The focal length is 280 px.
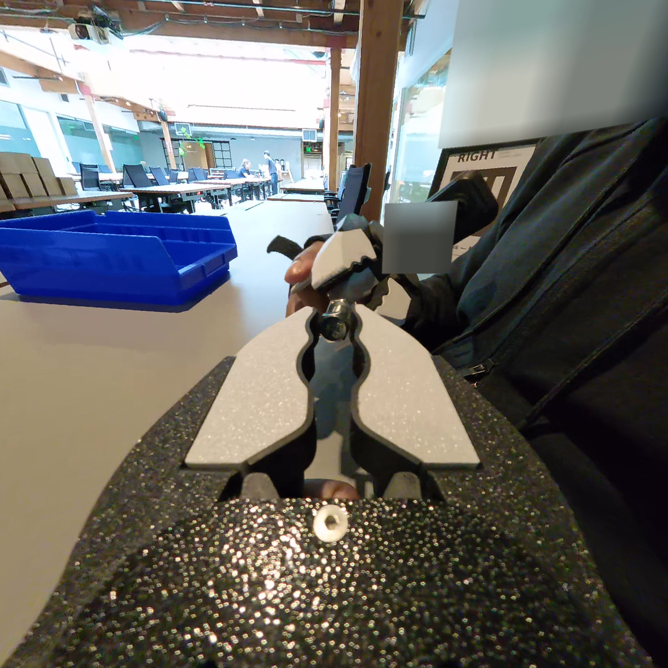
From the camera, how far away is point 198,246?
0.561 metres

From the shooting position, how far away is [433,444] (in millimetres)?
68

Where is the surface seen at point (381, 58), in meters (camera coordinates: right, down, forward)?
(0.230, -1.320, 1.345)

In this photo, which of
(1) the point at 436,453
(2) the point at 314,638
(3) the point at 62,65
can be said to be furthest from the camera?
(3) the point at 62,65

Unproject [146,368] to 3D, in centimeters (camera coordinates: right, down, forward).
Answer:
(-19.2, 3.6, 28.7)

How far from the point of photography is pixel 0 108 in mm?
4727

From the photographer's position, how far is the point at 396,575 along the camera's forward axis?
1.74 inches

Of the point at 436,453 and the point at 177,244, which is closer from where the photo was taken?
the point at 436,453

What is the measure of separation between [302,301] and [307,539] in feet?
0.565

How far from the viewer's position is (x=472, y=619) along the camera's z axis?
40mm

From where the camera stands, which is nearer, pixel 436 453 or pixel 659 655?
pixel 436 453

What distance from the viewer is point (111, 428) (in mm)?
220

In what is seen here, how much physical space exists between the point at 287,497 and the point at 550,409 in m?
0.169

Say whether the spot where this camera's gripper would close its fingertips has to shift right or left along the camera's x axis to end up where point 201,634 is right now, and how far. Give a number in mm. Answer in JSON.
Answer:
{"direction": "left", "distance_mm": 18}

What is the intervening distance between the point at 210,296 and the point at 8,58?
823.7 cm

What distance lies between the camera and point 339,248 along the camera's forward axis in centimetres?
17.2

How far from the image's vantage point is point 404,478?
61mm

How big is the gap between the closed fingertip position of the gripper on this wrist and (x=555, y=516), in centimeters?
10.9

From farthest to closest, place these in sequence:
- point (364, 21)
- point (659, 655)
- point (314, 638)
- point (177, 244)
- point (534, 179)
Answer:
point (364, 21) > point (177, 244) > point (534, 179) > point (659, 655) > point (314, 638)

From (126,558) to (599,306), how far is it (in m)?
0.225

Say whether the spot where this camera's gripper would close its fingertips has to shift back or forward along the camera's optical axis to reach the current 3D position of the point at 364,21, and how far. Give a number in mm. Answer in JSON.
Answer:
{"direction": "forward", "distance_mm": 1140}

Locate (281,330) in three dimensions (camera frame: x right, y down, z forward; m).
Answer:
(-0.020, -0.001, 0.109)

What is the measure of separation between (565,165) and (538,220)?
0.059 metres

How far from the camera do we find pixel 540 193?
26.4 cm

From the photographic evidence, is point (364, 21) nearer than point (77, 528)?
No

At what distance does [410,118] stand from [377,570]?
6.260m

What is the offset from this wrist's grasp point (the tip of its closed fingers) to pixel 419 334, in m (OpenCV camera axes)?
(0.101, 0.010, 0.189)
